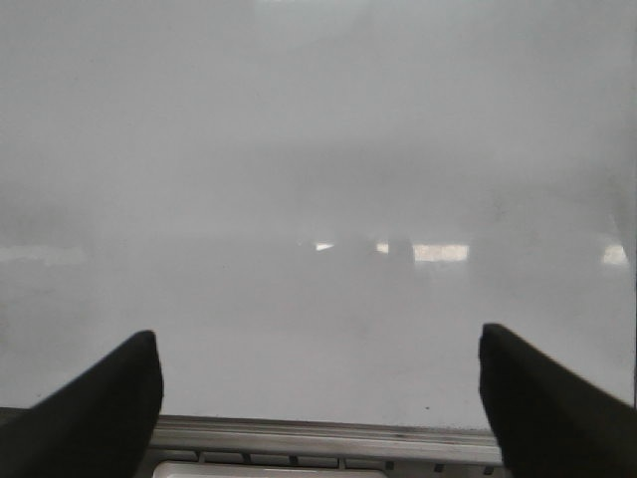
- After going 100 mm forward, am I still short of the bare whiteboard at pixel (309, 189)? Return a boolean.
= True
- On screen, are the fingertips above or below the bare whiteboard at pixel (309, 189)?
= Below
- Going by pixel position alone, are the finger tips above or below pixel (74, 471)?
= Above
